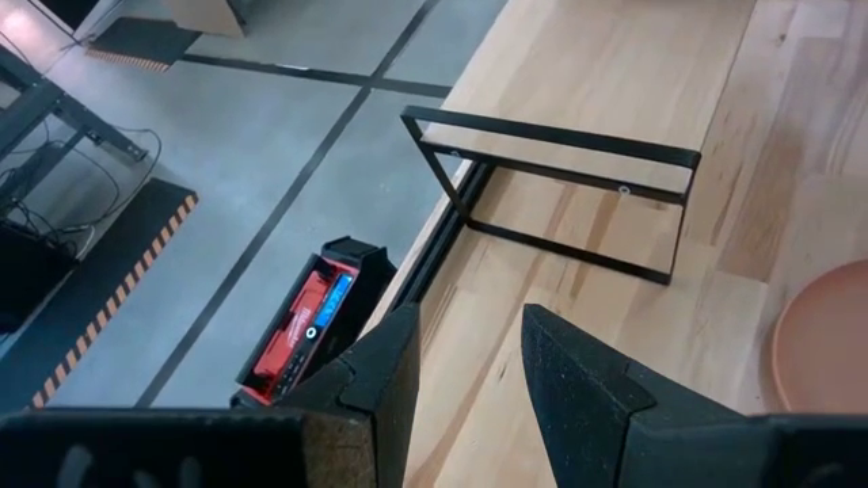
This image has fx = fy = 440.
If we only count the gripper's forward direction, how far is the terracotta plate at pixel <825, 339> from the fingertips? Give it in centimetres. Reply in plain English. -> The fingertips would draw even with the terracotta plate at pixel <825, 339> after a forward move of 18.1 cm.
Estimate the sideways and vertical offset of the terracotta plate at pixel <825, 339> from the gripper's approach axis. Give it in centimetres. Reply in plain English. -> The alignment correction needed for the terracotta plate at pixel <825, 339> in the gripper's own frame is 27.4 cm to the right and 11.7 cm down.
